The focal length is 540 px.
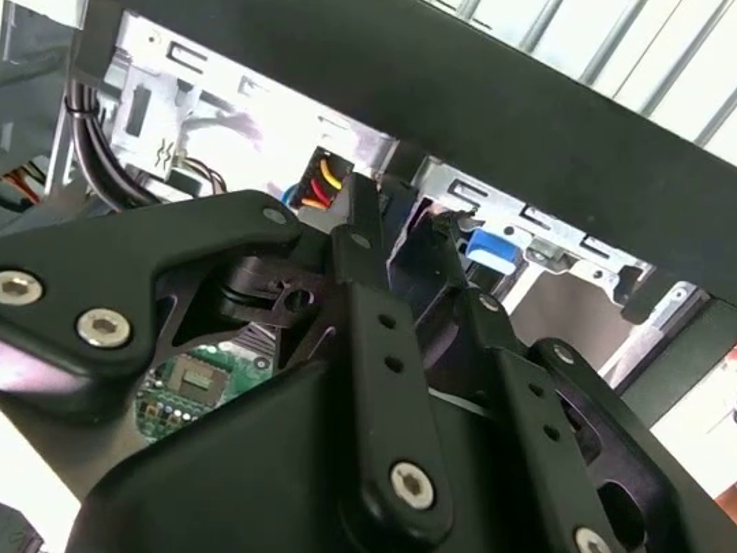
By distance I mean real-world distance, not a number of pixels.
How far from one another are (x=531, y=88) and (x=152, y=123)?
0.201m

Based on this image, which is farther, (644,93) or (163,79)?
(644,93)

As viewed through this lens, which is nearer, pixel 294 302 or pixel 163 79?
pixel 294 302

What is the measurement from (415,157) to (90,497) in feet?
0.420

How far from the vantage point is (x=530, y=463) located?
3.06 inches

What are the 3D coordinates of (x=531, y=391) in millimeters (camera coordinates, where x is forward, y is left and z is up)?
(94, -28, -20)

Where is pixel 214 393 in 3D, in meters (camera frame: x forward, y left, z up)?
(0.412, 0.118, -0.090)

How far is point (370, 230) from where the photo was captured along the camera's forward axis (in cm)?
13.3

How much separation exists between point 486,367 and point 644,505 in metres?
0.034

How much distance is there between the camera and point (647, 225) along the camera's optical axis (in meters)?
0.162

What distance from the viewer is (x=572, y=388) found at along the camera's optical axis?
11.1cm

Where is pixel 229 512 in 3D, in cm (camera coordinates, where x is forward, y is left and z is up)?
(5.8, 1.5, -2.5)

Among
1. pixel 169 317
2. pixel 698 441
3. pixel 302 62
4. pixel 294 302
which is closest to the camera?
pixel 169 317

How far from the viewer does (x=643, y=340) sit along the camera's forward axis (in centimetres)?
18.9

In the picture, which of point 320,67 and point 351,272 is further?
point 320,67

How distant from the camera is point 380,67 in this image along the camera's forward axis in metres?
0.144

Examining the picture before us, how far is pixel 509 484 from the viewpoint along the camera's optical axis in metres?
0.080

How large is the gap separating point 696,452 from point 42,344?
1.645ft

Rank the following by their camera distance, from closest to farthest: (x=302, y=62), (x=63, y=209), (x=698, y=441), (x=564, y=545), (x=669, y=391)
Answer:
(x=564, y=545) < (x=302, y=62) < (x=669, y=391) < (x=63, y=209) < (x=698, y=441)

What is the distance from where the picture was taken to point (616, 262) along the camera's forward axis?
0.174m

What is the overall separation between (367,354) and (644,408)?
0.154 m

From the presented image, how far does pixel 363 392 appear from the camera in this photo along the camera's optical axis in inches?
2.92

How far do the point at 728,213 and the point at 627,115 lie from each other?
0.146 ft
